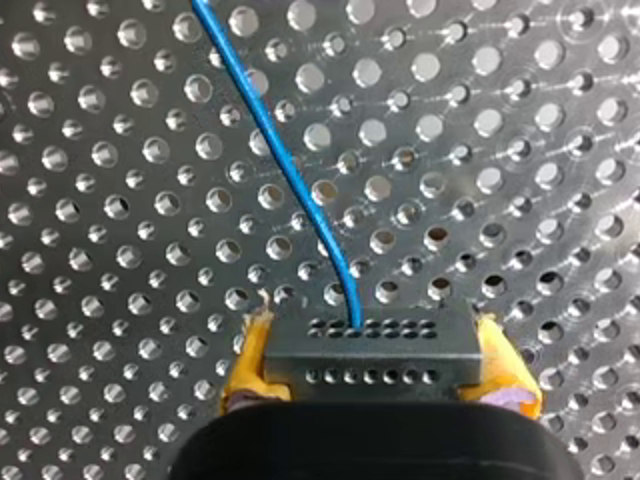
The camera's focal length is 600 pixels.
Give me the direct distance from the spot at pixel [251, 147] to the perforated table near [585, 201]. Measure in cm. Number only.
12.1
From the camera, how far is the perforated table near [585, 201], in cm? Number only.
20.9
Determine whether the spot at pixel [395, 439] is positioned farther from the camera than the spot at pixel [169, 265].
No.
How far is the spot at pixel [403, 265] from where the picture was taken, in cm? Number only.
22.5
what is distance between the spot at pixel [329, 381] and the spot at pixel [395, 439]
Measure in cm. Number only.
4.1
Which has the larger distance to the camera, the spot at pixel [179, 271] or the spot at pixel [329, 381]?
spot at pixel [179, 271]
